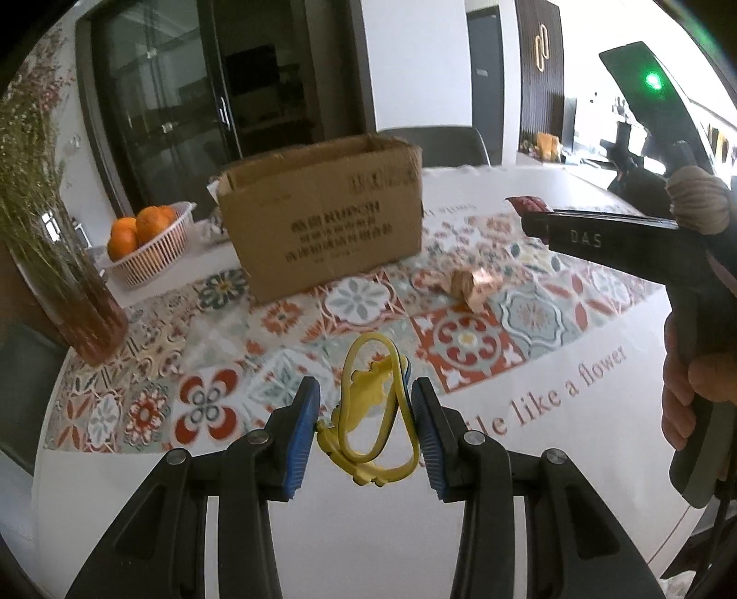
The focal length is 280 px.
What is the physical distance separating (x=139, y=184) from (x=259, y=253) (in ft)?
5.37

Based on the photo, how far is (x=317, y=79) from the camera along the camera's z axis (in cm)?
116.9

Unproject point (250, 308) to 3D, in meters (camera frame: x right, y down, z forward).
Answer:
(-0.148, -0.007, 0.347)

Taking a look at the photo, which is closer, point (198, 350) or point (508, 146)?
point (198, 350)

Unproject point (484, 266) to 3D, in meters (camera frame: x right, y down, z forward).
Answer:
(0.163, -0.064, 0.359)

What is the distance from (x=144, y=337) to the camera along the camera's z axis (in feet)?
1.09

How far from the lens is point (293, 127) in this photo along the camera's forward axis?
8.413 ft

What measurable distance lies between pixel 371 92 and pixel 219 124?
0.81m

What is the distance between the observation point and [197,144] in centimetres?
114.1

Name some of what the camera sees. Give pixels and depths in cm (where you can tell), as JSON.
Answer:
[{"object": "patterned tablecloth", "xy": [461, 341], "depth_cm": 27.6}, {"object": "open cardboard box", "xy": [323, 221], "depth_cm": 30.1}, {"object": "yellow rubbery looped toy", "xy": [364, 401]}]

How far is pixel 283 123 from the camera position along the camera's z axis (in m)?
2.51

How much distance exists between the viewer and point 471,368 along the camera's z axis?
252 mm

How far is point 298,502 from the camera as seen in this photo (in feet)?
0.59

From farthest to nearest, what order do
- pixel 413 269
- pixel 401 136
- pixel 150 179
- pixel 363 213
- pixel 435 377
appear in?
pixel 150 179 → pixel 401 136 → pixel 413 269 → pixel 363 213 → pixel 435 377

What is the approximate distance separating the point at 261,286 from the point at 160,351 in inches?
6.87

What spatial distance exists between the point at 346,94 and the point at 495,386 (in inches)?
66.11

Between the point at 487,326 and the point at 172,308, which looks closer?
the point at 487,326

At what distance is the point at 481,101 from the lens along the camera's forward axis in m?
2.39
